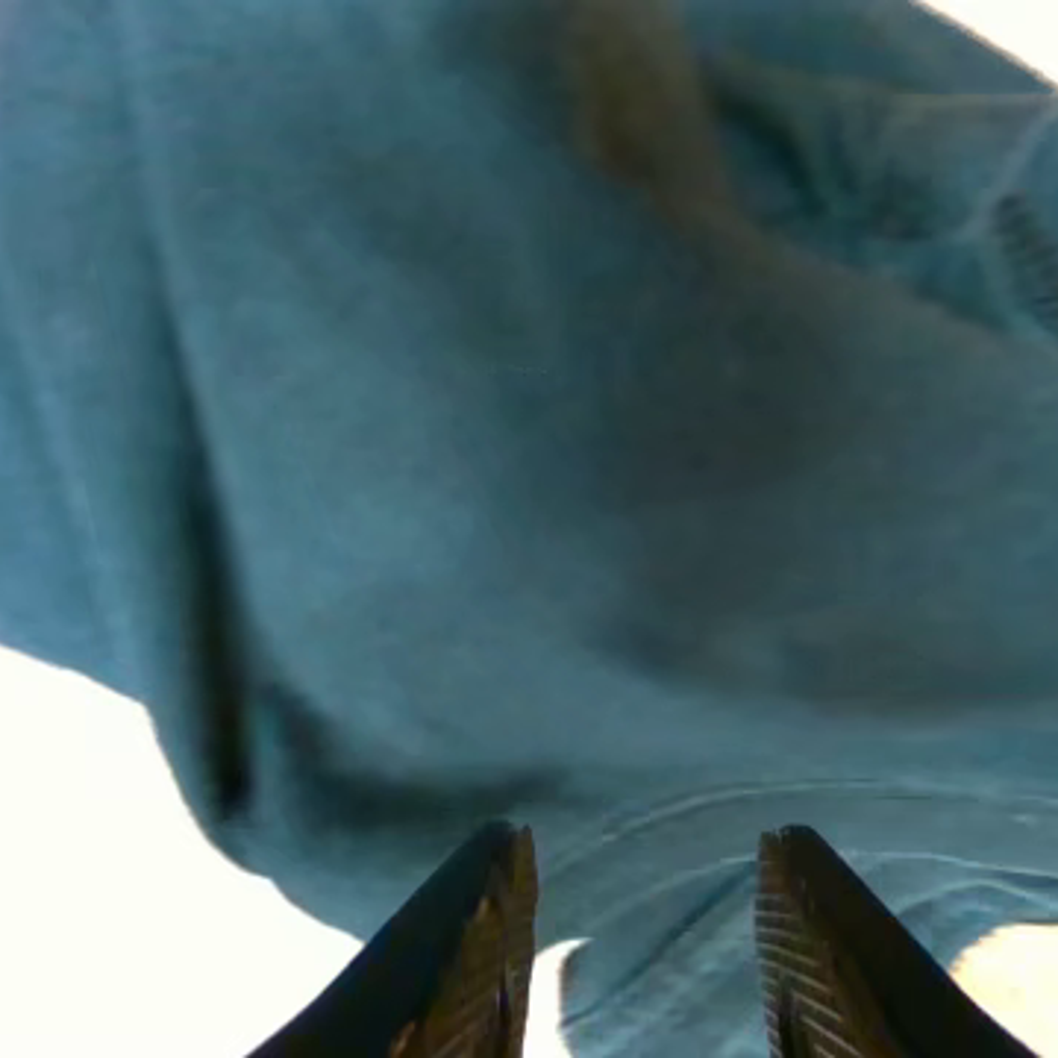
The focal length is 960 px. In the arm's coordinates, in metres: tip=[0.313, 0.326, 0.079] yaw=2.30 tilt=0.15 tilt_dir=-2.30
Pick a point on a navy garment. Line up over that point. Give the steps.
Navy garment: at (665, 442)
Where the gripper would land: (650, 598)
Gap right in the picture ≈ 0.002 m
Gap up in the picture ≈ 0.028 m
Picture right, in the arm's axes = (cos(yaw), sin(yaw)) = (cos(2.30), sin(2.30)) = (-0.666, 0.746)
Picture up, in the arm's axes = (-sin(yaw), cos(yaw)) = (-0.746, -0.666)
Move = gap right × picture right + gap up × picture up = 0.002 × (-0.666, 0.746) + 0.028 × (-0.746, -0.666) = (-0.022, -0.017) m
Target = tip + move = (0.313, 0.326) + (-0.022, -0.017) = (0.291, 0.309) m
Distance to move = √((-0.022)² + (-0.017)²) = 0.028 m
Lined up to begin with (within 0.02 m)? 0.028 ≥ 0.02, so no
